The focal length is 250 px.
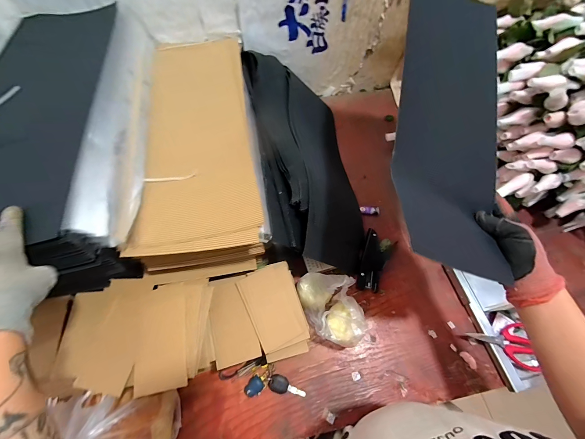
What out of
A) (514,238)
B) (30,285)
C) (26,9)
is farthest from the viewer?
(26,9)

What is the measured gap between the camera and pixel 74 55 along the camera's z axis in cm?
57.0

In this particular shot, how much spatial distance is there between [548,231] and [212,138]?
889 millimetres

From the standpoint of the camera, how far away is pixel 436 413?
30.4cm

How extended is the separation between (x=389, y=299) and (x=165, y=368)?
0.464 m

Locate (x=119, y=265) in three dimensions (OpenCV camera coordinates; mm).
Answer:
(-297, 78, 435)

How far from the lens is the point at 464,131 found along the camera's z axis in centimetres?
47.3

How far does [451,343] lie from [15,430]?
2.192ft

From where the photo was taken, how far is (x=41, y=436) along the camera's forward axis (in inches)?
8.92

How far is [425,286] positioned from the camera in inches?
23.79

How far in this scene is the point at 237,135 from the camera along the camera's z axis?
1.709 ft

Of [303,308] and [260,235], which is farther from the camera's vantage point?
[303,308]

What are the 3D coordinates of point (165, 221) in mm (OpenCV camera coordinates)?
(-210, 3, 419)

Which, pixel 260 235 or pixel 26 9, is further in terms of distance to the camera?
pixel 26 9

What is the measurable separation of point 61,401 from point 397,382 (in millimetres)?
601

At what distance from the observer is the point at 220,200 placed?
45.3cm

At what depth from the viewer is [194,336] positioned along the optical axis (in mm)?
417

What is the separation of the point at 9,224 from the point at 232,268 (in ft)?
1.036

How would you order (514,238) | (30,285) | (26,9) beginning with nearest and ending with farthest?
(30,285) < (514,238) < (26,9)

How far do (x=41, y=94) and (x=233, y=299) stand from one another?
56.1cm

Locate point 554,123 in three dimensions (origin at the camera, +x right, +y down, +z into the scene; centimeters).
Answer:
(55.8, -20.5, 54.3)

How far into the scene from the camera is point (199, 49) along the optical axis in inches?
27.14

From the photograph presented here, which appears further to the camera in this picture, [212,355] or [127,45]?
[127,45]
